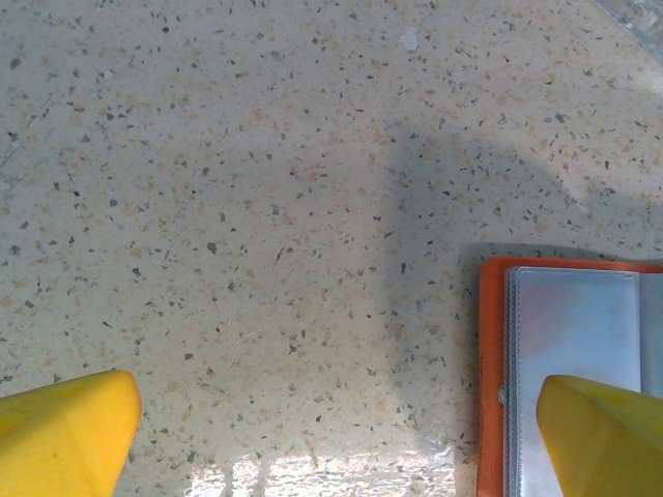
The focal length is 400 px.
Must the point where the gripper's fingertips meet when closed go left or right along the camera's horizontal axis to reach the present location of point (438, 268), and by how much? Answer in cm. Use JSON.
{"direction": "right", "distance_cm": 4.1}

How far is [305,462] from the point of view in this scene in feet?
0.483

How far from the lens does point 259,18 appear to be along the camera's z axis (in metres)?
0.159

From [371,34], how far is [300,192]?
7.3 cm

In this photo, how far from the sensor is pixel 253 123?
0.155m

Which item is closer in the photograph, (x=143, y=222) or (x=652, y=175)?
(x=143, y=222)

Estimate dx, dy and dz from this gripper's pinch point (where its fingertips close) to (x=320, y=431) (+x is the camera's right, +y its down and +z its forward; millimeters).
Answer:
(-5, 34, 56)

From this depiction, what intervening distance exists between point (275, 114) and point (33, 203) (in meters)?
0.093

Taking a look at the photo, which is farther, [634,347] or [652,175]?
[652,175]

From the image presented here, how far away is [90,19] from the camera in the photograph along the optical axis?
150mm

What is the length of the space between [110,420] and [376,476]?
0.344 ft

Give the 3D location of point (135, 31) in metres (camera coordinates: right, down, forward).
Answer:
(-0.075, -0.082, 0.152)

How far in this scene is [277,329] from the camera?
150mm

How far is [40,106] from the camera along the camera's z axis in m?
0.145

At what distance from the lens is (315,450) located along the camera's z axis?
148mm

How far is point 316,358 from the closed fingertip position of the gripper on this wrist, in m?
0.059

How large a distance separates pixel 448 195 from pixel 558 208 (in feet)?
0.164

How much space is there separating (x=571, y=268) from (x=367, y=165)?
0.091 metres

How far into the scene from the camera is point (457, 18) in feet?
0.562

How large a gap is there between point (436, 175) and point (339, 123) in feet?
0.146

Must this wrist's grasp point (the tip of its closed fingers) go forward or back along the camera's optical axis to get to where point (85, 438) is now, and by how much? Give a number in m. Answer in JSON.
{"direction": "back", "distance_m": 0.018}

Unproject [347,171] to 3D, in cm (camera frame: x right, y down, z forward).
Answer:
(0.6, -3.0, 15.9)

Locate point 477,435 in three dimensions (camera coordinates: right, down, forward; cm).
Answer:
(5.7, 7.4, 15.7)

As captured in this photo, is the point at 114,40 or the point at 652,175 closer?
the point at 114,40

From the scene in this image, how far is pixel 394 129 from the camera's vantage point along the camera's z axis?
163 millimetres
